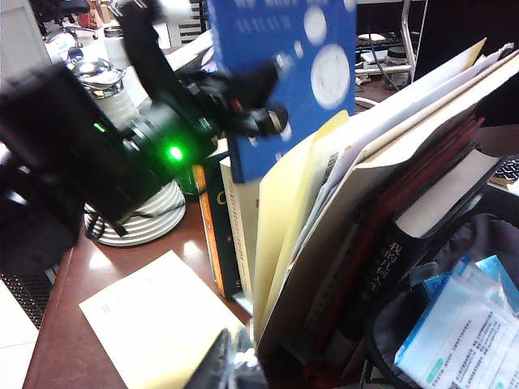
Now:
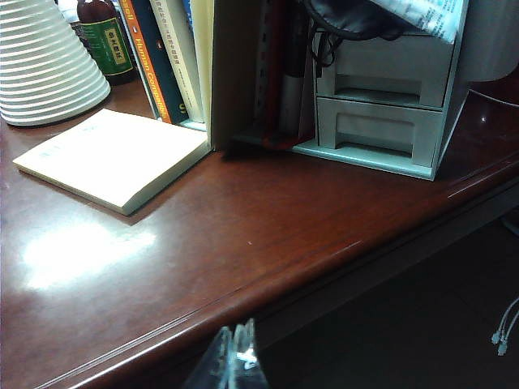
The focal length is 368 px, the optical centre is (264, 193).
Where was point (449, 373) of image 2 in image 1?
out of view
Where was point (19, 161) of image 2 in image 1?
[83, 307]
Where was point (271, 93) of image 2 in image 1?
[322, 331]
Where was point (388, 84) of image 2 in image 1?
out of view
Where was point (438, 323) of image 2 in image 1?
out of view
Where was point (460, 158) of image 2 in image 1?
out of view
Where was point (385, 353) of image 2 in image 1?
out of view
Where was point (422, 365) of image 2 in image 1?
out of view
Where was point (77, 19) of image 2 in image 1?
hidden
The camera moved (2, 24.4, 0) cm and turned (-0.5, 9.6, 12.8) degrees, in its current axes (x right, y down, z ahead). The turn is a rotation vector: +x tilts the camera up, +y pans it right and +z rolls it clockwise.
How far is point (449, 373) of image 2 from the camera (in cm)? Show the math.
Same point in image 1: out of view, so can't triangulate
Depth ≈ 87.4 cm
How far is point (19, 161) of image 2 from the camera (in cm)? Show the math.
Same point in image 1: (83, 307)
Lens distortion: small
With the camera's turn undone = (83, 307) rotated by (0.5, -9.6, -12.8) degrees = (34, 363)
Shift in y = 363 − 161 = 202 px
Pixels from centre = 363 − 193 = 170 px
Depth = (focal length × move down − pixels from centre × move ahead) ÷ shift = (368 × 24.4 − 170 × 0) ÷ 202 = (8979.2 − 0) ÷ 202 = 8979.2 ÷ 202 = 44.5 cm
